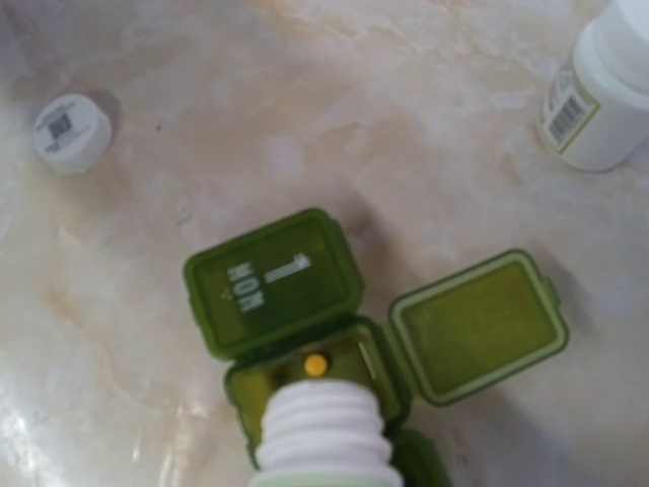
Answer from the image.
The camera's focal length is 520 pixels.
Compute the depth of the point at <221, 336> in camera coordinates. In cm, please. 12.2
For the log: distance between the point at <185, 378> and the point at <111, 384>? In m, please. 0.023
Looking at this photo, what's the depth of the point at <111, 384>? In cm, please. 14.4
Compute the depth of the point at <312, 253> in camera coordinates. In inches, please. 5.0
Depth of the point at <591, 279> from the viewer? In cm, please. 14.7
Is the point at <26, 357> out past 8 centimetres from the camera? Yes
